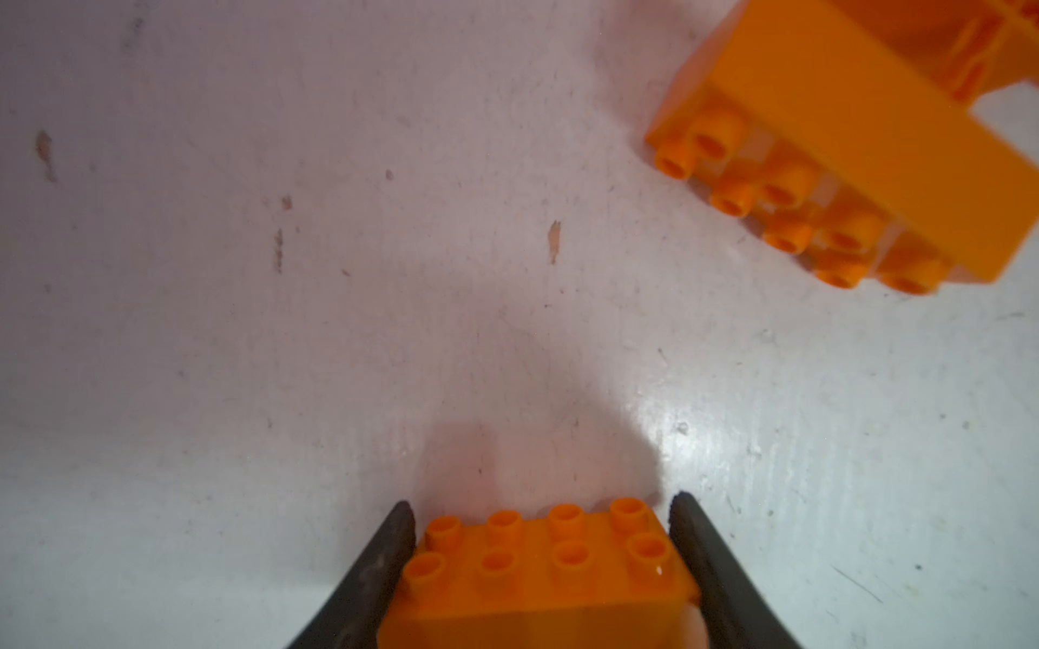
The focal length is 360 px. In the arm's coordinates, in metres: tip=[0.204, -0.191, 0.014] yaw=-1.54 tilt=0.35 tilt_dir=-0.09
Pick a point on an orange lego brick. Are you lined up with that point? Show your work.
Orange lego brick: at (571, 580)
Going straight down, the gripper lands at: (520, 529)
Error right in the image ≈ 0.010 m
Error up in the image ≈ 0.002 m
Image right, in the arm's axes = (cos(yaw), sin(yaw)) = (cos(-1.54), sin(-1.54)) = (0.031, -1.000)
Image up, in the arm's axes = (-sin(yaw), cos(yaw)) = (1.000, 0.031)
Move = error right · image right + error up · image up = 0.010 · (0.031, -1.000) + 0.002 · (1.000, 0.031) = (0.002, -0.010) m
Target = tip + move = (0.204, -0.191) + (0.002, -0.010) = (0.206, -0.201) m
Distance to move = √(0.002² + (-0.010)²) = 0.010 m
Lined up (within 0.02 m)? 0.010 < 0.02, so yes
